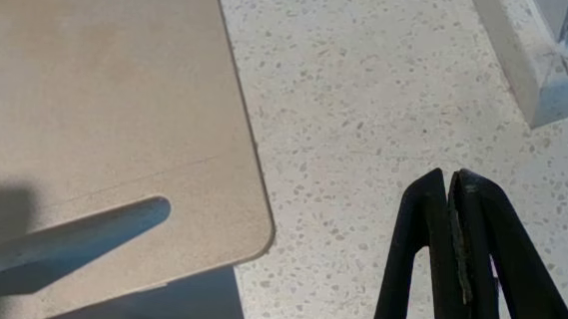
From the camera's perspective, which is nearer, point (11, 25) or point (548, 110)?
point (548, 110)

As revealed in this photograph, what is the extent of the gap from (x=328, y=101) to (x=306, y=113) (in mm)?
14

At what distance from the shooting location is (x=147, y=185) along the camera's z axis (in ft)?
1.162

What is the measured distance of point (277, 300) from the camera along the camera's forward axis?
0.313 m

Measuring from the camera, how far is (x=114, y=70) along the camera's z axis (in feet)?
1.269

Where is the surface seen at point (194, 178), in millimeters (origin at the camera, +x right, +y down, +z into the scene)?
(-45, 11, 349)

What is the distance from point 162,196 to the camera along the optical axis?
350 millimetres

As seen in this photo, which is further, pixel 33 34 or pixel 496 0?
pixel 33 34

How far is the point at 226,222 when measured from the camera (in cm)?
33.5

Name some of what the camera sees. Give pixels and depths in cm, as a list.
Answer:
- cutting board [22, 82]: 39.7 cm

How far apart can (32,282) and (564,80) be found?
283 mm

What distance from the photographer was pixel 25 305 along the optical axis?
1.128ft

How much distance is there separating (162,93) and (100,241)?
8.8 cm

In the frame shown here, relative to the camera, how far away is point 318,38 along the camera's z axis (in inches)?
14.60

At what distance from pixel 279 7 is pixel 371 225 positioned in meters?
0.145

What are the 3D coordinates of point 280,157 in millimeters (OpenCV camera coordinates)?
(-1, -1, 345)

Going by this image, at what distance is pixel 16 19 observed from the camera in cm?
41.7
